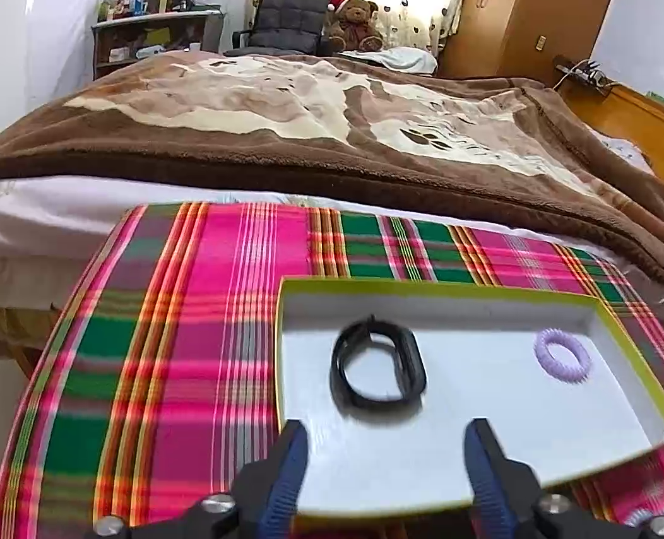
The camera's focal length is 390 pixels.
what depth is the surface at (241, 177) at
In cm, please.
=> 48.9 centimeters
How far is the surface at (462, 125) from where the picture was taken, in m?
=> 1.094 meters
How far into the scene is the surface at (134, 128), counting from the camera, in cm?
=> 60.1 centimeters
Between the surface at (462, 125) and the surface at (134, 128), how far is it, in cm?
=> 91.2 centimeters
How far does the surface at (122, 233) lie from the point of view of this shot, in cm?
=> 31.7 centimeters
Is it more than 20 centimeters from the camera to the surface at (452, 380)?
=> Yes
